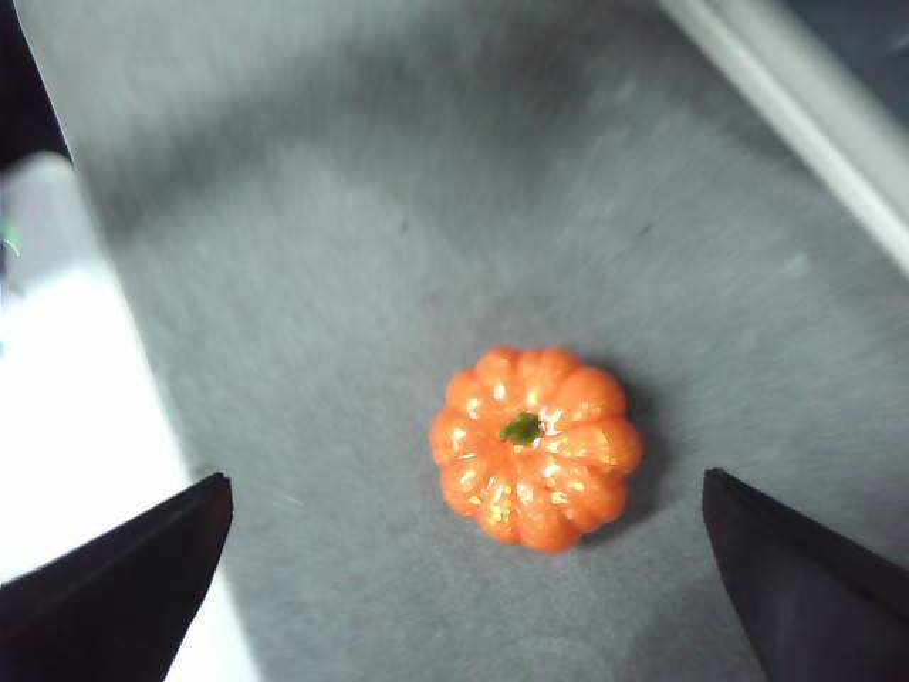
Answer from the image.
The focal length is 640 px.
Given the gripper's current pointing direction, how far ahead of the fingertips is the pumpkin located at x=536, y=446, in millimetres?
Ignoring sideways offset, the pumpkin located at x=536, y=446 is ahead of the fingertips along the approach axis by 108 mm.

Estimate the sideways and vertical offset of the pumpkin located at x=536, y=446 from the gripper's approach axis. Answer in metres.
The in-plane displacement from the gripper axis to the pumpkin located at x=536, y=446 amounts to 0.026 m right and 0.054 m down.

